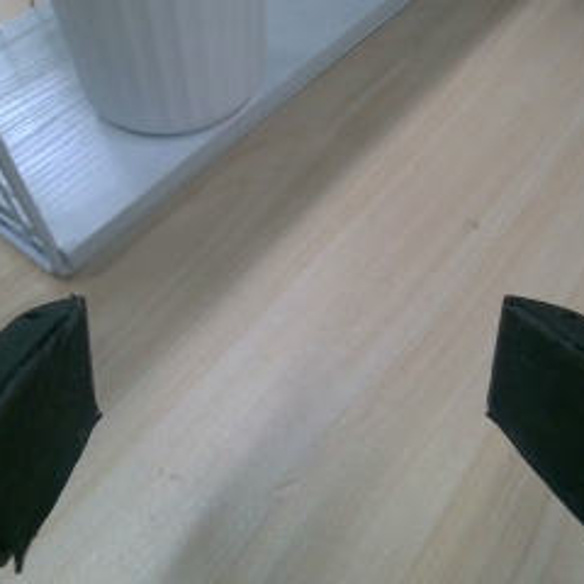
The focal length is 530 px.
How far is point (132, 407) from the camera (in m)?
0.172
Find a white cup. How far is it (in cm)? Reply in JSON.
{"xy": [169, 54], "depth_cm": 19.3}
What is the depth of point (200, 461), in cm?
16.1
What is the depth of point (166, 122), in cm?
21.5
